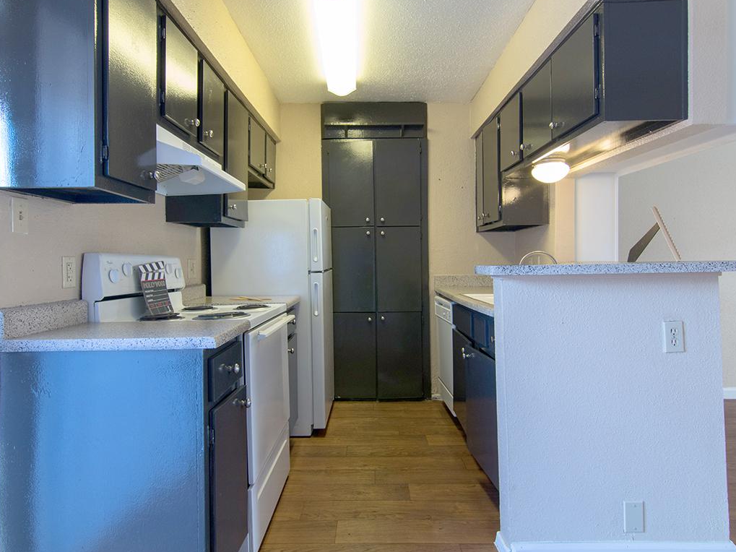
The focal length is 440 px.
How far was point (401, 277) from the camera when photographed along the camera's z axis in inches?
152

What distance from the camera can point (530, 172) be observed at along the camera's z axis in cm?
300

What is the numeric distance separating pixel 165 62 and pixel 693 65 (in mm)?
2203

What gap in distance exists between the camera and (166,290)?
2.12m

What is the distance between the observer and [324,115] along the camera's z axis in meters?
3.91

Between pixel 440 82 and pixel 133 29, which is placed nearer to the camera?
pixel 133 29

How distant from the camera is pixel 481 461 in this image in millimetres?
2282

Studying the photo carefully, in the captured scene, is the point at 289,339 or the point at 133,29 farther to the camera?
the point at 289,339

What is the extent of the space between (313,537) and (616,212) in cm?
247

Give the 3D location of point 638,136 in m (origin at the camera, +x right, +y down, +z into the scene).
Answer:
(1.32, -0.68, 2.13)

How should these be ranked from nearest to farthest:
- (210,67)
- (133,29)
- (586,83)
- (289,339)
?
(133,29), (586,83), (210,67), (289,339)

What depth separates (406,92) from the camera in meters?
3.73

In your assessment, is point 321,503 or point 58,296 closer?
point 58,296

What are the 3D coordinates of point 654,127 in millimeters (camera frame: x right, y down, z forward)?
(1305, -676, 1985)

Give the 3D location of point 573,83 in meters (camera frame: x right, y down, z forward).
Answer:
(0.96, -0.90, 2.05)

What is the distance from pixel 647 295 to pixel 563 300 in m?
0.32

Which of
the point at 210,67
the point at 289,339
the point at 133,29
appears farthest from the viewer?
the point at 289,339

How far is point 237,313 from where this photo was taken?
6.81 feet

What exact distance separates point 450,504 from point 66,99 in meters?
2.21

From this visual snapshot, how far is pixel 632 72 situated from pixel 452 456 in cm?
219

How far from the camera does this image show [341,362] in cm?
381

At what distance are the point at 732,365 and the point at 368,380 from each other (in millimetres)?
3003

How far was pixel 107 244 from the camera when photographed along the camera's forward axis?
1912 millimetres
